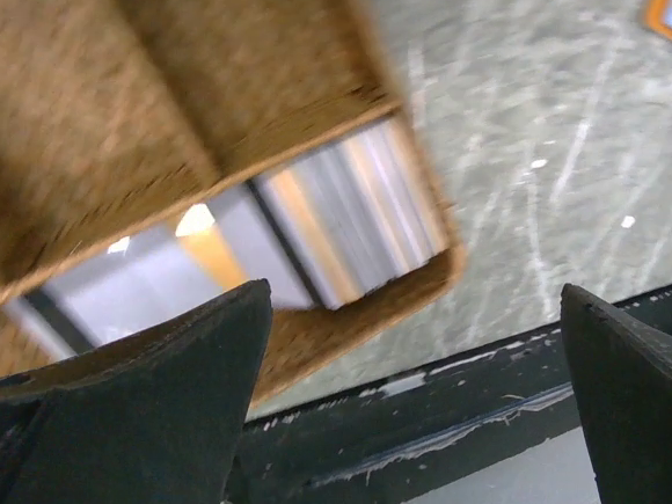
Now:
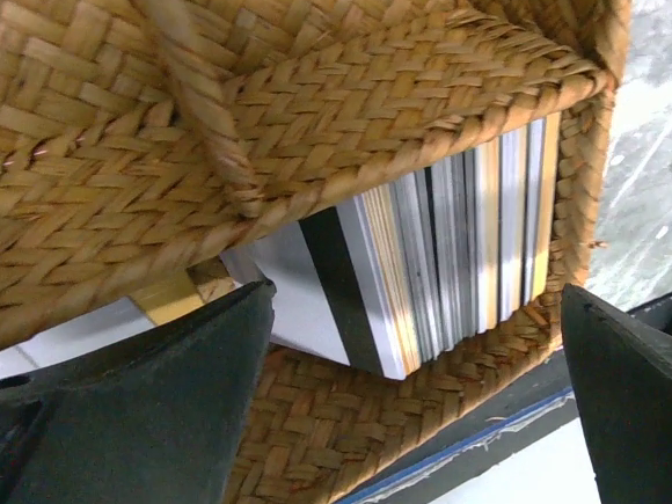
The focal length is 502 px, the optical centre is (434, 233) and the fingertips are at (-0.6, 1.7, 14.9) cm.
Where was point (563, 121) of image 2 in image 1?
[395, 132]
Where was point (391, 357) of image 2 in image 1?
[327, 292]
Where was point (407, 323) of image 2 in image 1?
[339, 269]
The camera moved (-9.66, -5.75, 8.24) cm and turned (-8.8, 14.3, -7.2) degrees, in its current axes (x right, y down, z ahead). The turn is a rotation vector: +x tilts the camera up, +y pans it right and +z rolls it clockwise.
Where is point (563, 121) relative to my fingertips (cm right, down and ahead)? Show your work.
Same point in image 1: (395, 132)
Lens distortion: small
Without the rotation = (395, 132) rotated by (8.8, -14.3, 7.2) degrees = (279, 28)
Parallax in x = 279 - 563 = -284 px
Pixels from centre = 279 - 434 = -155 px
Depth = (focal length · move right - pixels from centre · move ahead) / parallax = (502 · (-9.66) - (-155) · 8.24) / (-284) = (-4849.32 - (-1277.2)) / (-284) = -3572.12 / (-284) = 12.6 cm
Right of the camera = (x - centre x) · depth / focal length = (563 - 434) · 12.6 / 502 = 3.2 cm
Down from the camera = (y - centre y) · depth / focal length = (121 - 233) · 12.6 / 502 = -2.8 cm
Offset = (right, down, depth) - fingertips = (3.2, -2.8, 12.6) - (-0.6, 1.7, 14.9) = (3.8, -4.5, -2.3) cm
Would the fingertips close on that exact spot? no
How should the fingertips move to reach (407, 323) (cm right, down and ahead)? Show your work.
Same point in image 1: (339, 269)
Lens distortion: small
Without the rotation = (339, 269) rotated by (8.8, -14.3, 7.2) degrees = (200, 170)
Parallax in x = 200 - 407 = -207 px
Pixels from centre = 200 - 434 = -234 px
Depth = (focal length · move right - pixels from centre · move ahead) / parallax = (502 · (-9.66) - (-234) · 8.24) / (-207) = (-4849.32 - (-1928.16)) / (-207) = -2921.16 / (-207) = 14.1 cm
Right of the camera = (x - centre x) · depth / focal length = (407 - 434) · 14.1 / 502 = -0.8 cm
Down from the camera = (y - centre y) · depth / focal length = (323 - 233) · 14.1 / 502 = 2.5 cm
Offset = (right, down, depth) - fingertips = (-0.8, 2.5, 14.1) - (-0.6, 1.7, 14.9) = (-0.2, 0.8, -0.8) cm
Would the fingertips close on that exact spot? yes
